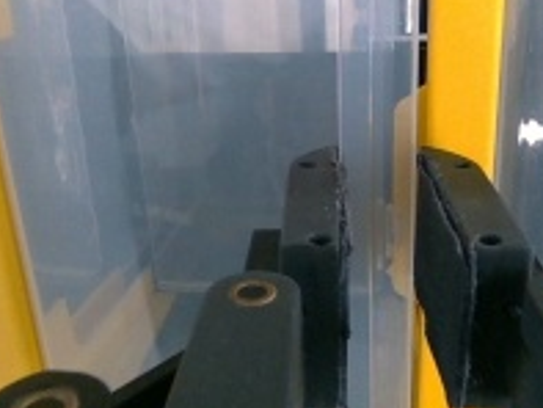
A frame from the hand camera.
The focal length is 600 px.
Compute the depth of the spot at (31, 97) in camera coordinates. Report lengths in cm. Roughly is fine.
Answer: 10 centimetres.
How far into the scene is the spot at (376, 216), counting from the camera? Report lengths in cm. Roughly is fine.
Answer: 9 centimetres.
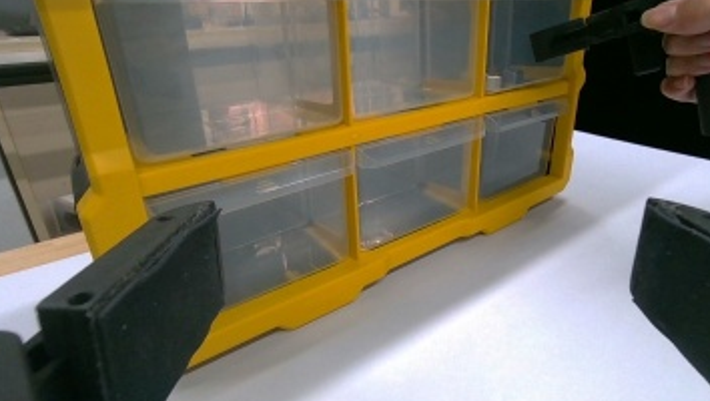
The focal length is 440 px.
Compute the depth of the spot at (5, 37) in camera coordinates. Report lengths in cm. Roughly is fine.
Answer: 120 centimetres.
How far into the scene is the spot at (327, 267), counting from the camera? Report lengths in cm. Roughly is fine.
Answer: 30 centimetres.
